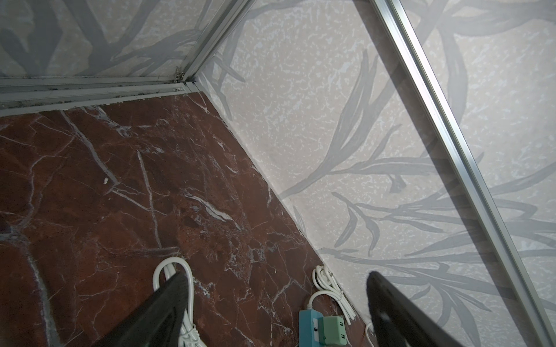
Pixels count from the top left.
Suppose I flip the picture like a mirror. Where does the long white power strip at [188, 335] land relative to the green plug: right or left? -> right
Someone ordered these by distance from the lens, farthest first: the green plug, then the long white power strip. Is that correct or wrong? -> correct
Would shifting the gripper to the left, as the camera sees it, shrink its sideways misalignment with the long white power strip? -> yes
